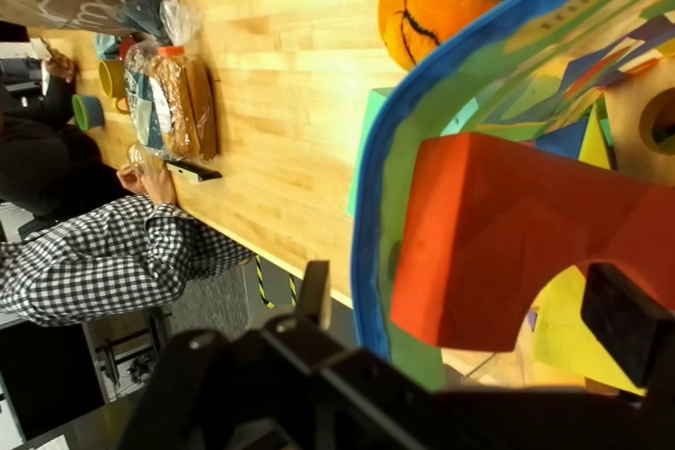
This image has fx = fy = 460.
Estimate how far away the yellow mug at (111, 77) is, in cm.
105.4
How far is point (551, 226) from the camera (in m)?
0.170
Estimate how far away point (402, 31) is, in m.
0.381
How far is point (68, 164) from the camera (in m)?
1.635
